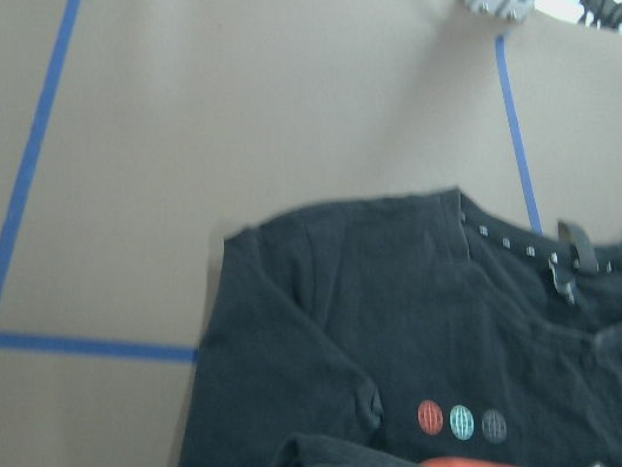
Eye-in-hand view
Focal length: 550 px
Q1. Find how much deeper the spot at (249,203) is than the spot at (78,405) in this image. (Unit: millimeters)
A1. 94 mm

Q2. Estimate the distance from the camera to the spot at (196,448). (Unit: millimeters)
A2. 317 mm

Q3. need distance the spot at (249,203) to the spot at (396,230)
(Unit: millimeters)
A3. 115 mm

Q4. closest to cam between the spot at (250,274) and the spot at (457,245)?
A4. The spot at (250,274)

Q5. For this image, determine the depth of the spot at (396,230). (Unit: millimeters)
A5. 426 mm

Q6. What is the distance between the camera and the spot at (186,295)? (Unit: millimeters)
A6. 363 mm

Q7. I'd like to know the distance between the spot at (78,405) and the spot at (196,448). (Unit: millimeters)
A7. 73 mm

